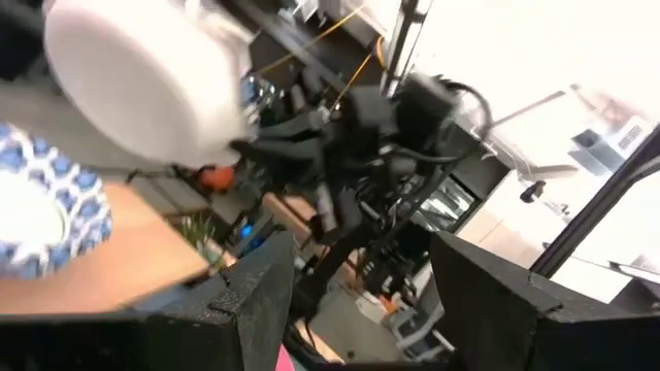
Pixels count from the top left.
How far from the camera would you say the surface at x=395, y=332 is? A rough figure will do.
approximately 140 inches
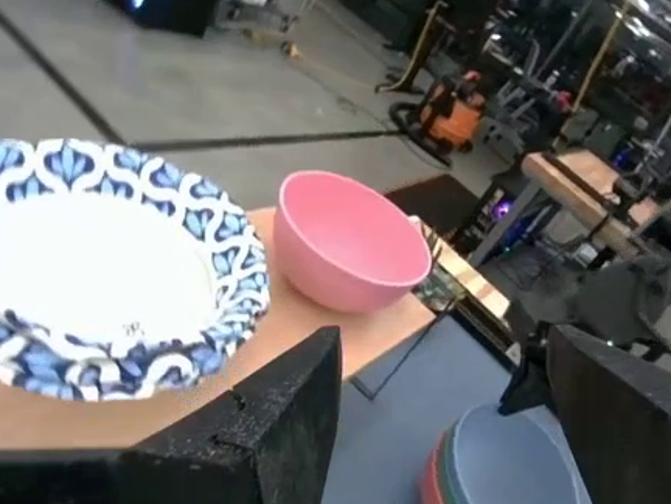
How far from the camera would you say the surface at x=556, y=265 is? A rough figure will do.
approximately 134 inches
